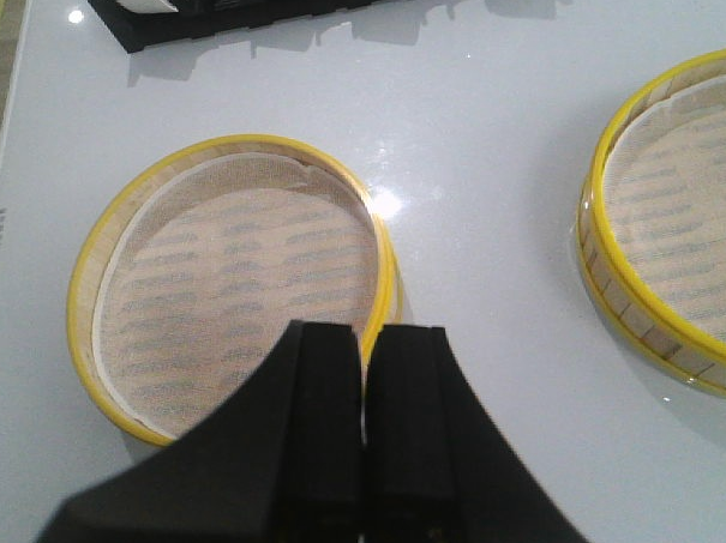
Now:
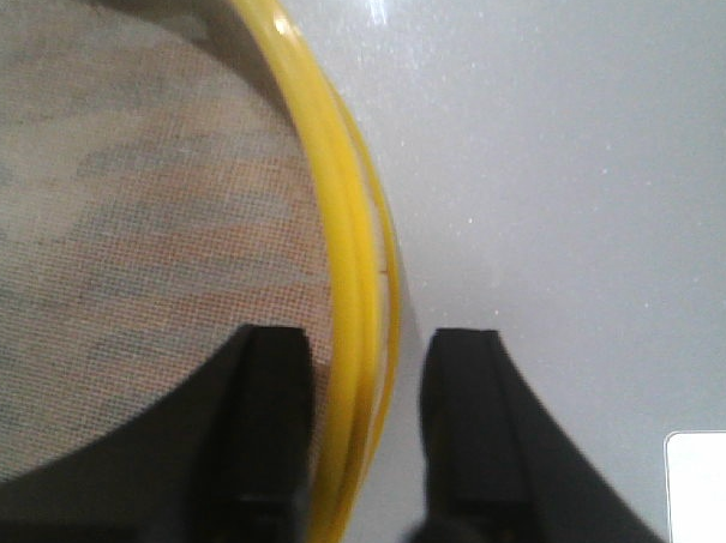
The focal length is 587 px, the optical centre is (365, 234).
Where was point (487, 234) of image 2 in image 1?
[436, 265]
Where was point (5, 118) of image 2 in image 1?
[260, 228]
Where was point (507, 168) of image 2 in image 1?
[442, 241]
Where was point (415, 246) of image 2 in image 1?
[409, 271]
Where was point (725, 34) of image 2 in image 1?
[515, 192]
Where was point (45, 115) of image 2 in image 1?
[275, 226]
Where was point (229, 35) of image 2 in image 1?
[342, 196]
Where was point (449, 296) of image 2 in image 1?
[423, 289]
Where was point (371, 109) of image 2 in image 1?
[390, 224]
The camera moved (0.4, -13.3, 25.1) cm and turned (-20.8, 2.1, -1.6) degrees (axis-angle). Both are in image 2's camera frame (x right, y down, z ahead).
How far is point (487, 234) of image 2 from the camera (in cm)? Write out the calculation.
Match in image 1: (436, 265)
Lens distortion: small
Without the rotation = (436, 265) rotated by (20.8, -2.1, 1.6) degrees = (419, 48)
Shift in y = 48 - 234 = -186 px
Pixels from centre = 48 - 234 = -186 px
Depth = (focal length * move down - pixels from centre * move ahead) / shift = (587 * (-13.3) - (-186) * 25.1) / (-186) = (-7807.1 - (-4668.6)) / (-186) = -3138.5 / (-186) = 16.9 cm
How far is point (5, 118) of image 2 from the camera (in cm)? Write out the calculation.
Match in image 1: (260, 228)
Lens distortion: small
Without the rotation = (260, 228) rotated by (20.8, -2.1, 1.6) degrees = (232, 0)
Shift in x = 232 - 5 = 227 px
Pixels from centre = 232 - 365 = -133 px
Depth = (focal length * move right - pixels from centre * move ahead) / shift = (587 * 0.4 - (-133) * 25.1) / 227 = (234.8 - (-3338.3)) / 227 = 3573.1 / 227 = 15.7 cm
